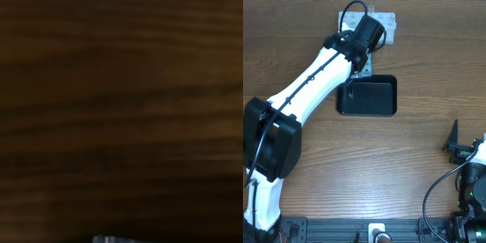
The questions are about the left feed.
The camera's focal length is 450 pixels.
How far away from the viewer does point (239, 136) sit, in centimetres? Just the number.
18.2

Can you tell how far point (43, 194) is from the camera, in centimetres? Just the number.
19.2

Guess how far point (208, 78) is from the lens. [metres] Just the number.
0.184

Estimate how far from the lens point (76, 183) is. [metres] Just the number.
0.190

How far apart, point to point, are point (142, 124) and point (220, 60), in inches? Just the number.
1.6

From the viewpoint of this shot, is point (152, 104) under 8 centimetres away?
nope

